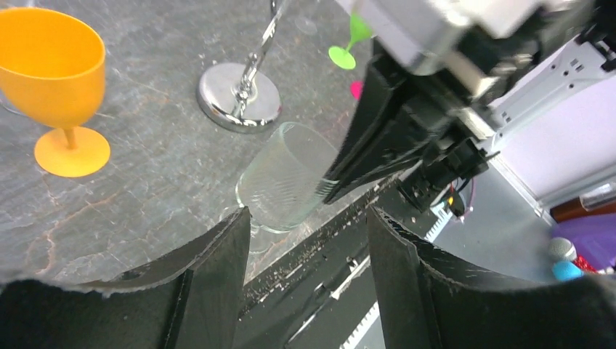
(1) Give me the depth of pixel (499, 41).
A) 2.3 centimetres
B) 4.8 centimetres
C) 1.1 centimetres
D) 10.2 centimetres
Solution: D) 10.2 centimetres
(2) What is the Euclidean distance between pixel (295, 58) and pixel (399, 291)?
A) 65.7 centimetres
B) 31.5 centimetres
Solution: A) 65.7 centimetres
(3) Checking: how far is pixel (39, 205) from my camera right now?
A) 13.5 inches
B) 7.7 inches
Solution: A) 13.5 inches
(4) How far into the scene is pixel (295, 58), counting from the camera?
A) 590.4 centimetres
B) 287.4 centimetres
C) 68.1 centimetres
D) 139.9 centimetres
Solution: C) 68.1 centimetres
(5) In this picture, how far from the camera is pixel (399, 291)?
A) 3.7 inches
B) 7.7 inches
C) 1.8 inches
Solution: A) 3.7 inches
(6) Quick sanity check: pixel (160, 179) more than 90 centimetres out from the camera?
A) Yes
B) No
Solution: B) No
